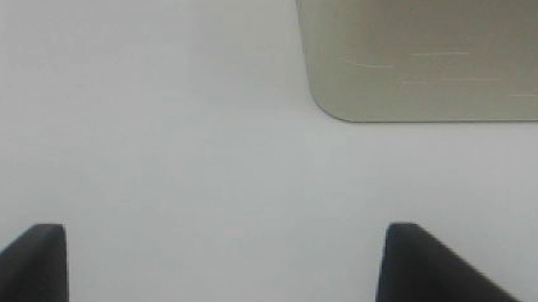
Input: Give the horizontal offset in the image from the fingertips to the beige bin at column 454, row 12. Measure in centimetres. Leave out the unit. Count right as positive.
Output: 14.1
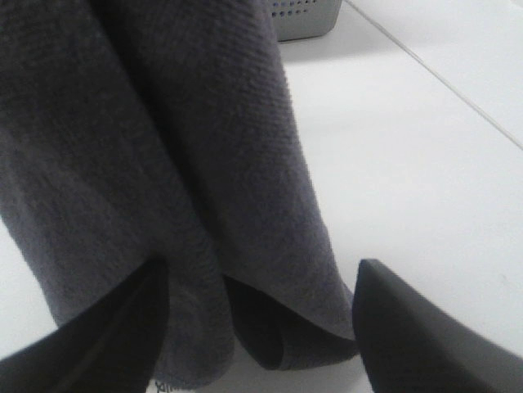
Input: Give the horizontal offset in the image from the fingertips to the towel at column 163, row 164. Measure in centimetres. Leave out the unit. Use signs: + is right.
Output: -2.4
